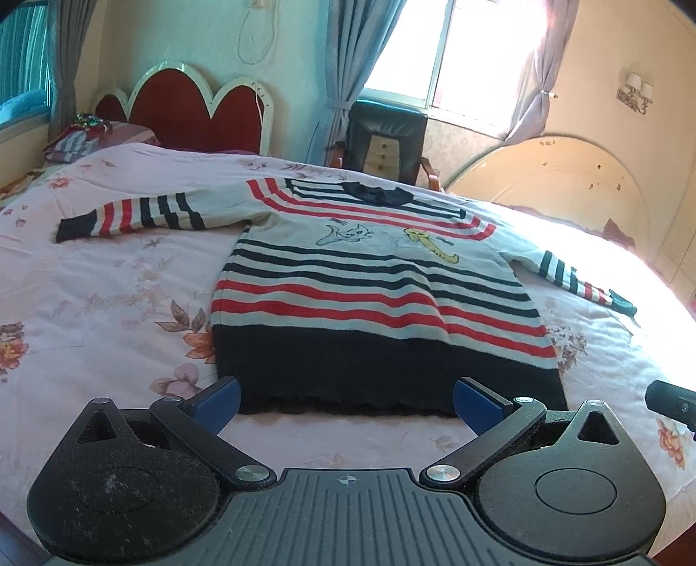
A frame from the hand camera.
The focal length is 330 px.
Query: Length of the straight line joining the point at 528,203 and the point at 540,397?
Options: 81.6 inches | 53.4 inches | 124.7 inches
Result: 81.6 inches
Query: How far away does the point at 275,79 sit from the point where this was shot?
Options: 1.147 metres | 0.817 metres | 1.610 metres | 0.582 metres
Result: 1.610 metres
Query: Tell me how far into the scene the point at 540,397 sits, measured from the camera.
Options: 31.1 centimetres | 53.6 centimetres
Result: 31.1 centimetres
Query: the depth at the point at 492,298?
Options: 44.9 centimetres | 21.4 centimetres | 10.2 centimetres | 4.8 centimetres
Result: 44.9 centimetres
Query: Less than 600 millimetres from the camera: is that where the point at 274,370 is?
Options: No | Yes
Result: Yes
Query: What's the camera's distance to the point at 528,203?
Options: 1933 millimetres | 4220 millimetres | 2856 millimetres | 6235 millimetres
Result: 1933 millimetres
